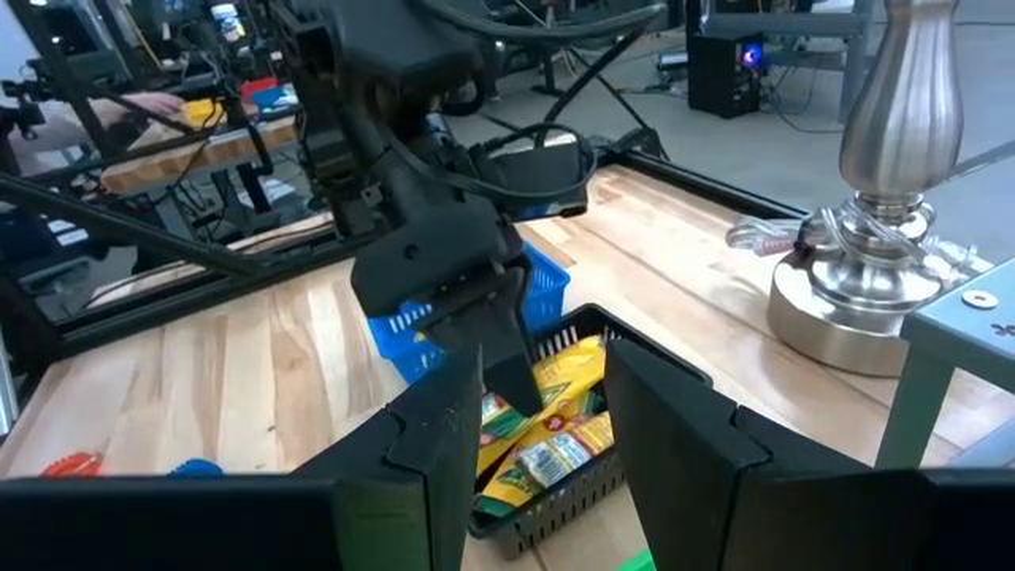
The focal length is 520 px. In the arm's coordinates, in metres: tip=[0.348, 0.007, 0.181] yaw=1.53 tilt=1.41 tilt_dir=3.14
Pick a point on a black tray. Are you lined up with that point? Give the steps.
Black tray: at (516, 530)
Spot straight below the gripper: below the image
Error right in the image ≈ -0.044 m
Error up in the image ≈ 0.076 m
Image right, in the arm's axes = (cos(yaw), sin(yaw)) = (cos(1.53), sin(1.53)) = (0.041, 0.999)
Image up, in the arm's axes = (-sin(yaw), cos(yaw)) = (-0.999, 0.041)
Move = error right × image right + error up × image up = -0.044 × (0.041, 0.999) + 0.076 × (-0.999, 0.041) = (-0.078, -0.041) m
New position = tip + move = (0.348, 0.007) + (-0.078, -0.041) = (0.270, -0.034) m
Length of the move = √((-0.078)² + (-0.041)²) = 0.088 m
Lined up (within 0.02 m)? 0.088 ≥ 0.02, so no
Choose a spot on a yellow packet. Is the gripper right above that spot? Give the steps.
Yellow packet: at (555, 457)
Spot straight below the gripper: below the image
Error right in the image ≈ -0.020 m
Error up in the image ≈ 0.114 m
Image right, in the arm's axes = (cos(yaw), sin(yaw)) = (cos(1.53), sin(1.53)) = (0.041, 0.999)
Image up, in the arm's axes = (-sin(yaw), cos(yaw)) = (-0.999, 0.041)
Move = error right × image right + error up × image up = -0.020 × (0.041, 0.999) + 0.114 × (-0.999, 0.041) = (-0.115, -0.015) m
New position = tip + move = (0.348, 0.007) + (-0.115, -0.015) = (0.233, -0.008) m
Length of the move = √((-0.115)² + (-0.015)²) = 0.116 m
Lined up (within 0.02 m)? 0.116 ≥ 0.02, so no
